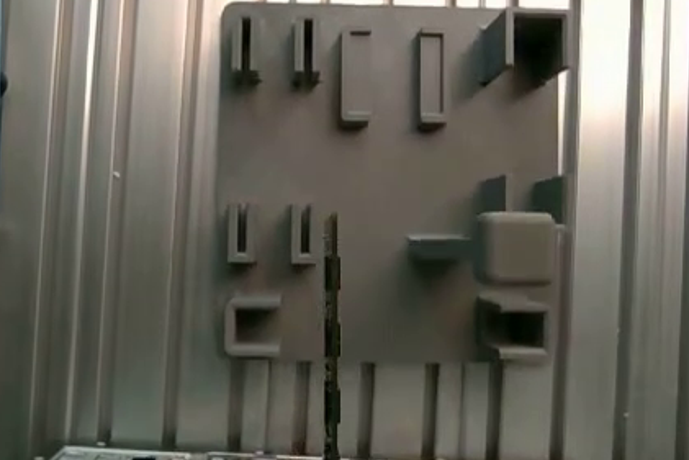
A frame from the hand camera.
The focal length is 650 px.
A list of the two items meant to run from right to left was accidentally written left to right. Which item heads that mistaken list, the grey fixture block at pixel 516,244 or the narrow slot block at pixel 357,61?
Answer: the narrow slot block
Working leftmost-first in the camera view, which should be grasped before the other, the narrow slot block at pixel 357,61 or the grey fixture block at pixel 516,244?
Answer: the narrow slot block
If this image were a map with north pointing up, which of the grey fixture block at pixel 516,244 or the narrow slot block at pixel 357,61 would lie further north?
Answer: the narrow slot block
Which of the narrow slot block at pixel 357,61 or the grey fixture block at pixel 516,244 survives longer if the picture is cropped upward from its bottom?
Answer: the narrow slot block
